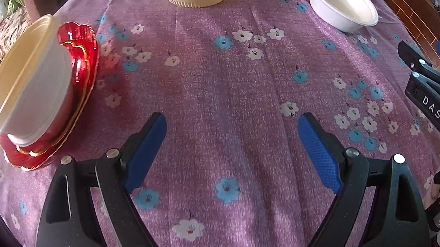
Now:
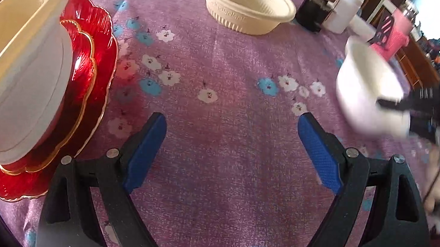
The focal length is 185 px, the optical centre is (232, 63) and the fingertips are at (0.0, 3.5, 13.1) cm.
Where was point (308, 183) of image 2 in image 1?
[270, 115]
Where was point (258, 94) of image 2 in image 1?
[214, 50]
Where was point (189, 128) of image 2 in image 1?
[160, 86]
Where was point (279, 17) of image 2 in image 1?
out of view
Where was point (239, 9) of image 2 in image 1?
out of view
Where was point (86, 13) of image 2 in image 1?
[75, 33]
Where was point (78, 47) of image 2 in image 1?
[76, 55]
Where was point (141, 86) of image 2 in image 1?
[123, 67]
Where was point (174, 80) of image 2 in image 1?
[147, 58]
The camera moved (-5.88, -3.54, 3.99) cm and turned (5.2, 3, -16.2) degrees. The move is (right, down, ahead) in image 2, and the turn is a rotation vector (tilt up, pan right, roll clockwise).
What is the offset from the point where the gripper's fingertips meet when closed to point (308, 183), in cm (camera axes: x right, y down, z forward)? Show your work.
In image 1: (270, 115)
Lens distortion: too large to triangulate
Depth by eye ≈ 13.5 cm
Right of the camera ≈ 7.1 cm
Down from the camera ≈ 11.3 cm
Offset = (right, down, depth) - fingertips = (7.1, 11.3, 13.5) - (0.0, 3.5, 13.1) = (7.1, 7.8, 0.4) cm
Between the fingers? no
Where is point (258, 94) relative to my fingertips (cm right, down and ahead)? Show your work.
In image 1: (214, 50)
Lens distortion: small
Without the rotation = (214, 50) rotated by (-5.2, -3, 16.2) degrees = (206, 61)
Disparity in x = 206 - 258 = -52 px
Pixels from centre = 206 - 232 = -26 px
Depth = (focal length * move right - pixels from centre * move ahead) / disparity = (185 * (-5.88) - (-26) * 3.99) / (-52) = (-1087.8 - (-103.74)) / (-52) = -984.06 / (-52) = 18.9 cm
Right of the camera = (x - centre x) * depth / focal length = (258 - 232) * 18.9 / 185 = 2.7 cm
Down from the camera = (y - centre y) * depth / focal length = (94 - 63) * 18.9 / 185 = 3.2 cm
Offset = (right, down, depth) - fingertips = (2.7, 3.2, 18.9) - (0.0, 3.5, 13.1) = (2.7, -0.3, 5.8) cm
Between the fingers? no
